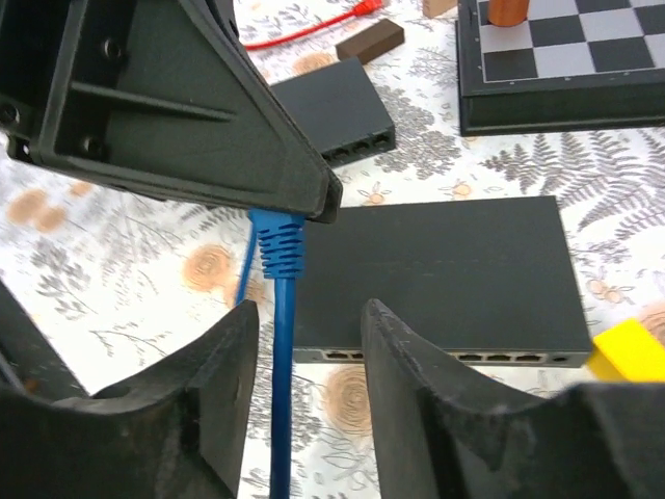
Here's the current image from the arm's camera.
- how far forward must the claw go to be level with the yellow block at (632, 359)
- 16mm
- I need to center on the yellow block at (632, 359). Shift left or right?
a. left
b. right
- b. right
